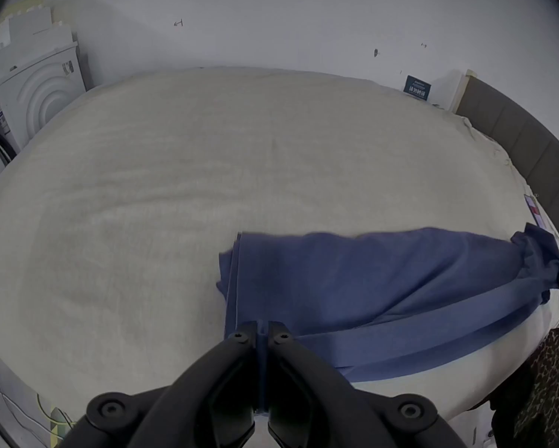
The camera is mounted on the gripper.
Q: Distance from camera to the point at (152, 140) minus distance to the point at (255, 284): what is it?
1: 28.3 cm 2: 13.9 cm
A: 2: 13.9 cm
